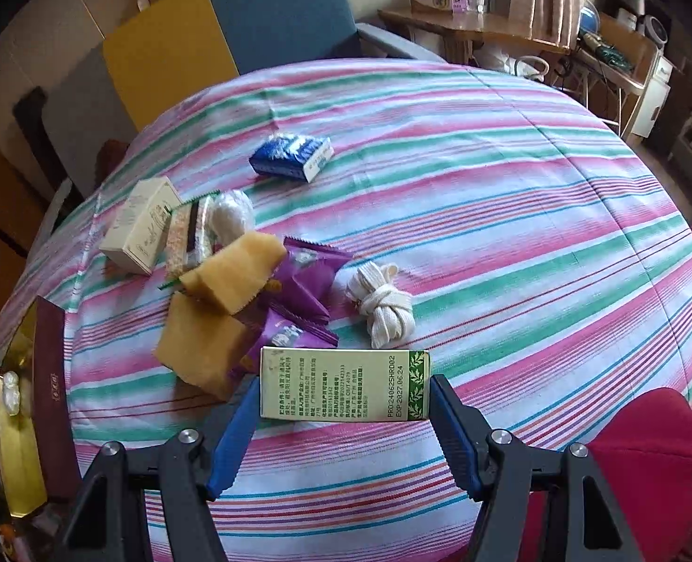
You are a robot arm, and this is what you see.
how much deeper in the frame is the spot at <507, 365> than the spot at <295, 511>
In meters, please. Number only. 0.027
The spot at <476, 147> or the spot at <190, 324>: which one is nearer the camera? spot at <190, 324>
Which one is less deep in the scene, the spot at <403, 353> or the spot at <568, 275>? spot at <403, 353>
